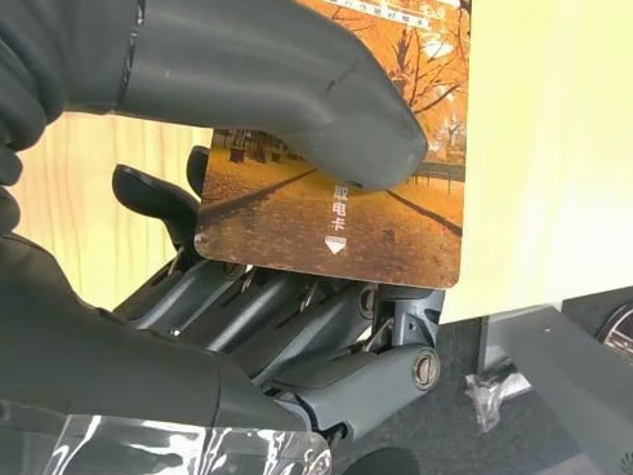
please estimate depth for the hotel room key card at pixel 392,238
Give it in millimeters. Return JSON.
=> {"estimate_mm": 125}
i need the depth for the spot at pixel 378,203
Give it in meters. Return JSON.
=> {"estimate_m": 0.126}
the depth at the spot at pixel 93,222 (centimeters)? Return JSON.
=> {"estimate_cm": 27.7}
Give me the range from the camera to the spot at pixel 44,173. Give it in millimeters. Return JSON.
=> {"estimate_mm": 263}
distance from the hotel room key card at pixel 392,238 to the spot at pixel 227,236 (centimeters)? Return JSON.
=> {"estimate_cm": 3.6}
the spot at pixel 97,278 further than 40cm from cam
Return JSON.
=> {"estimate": false}
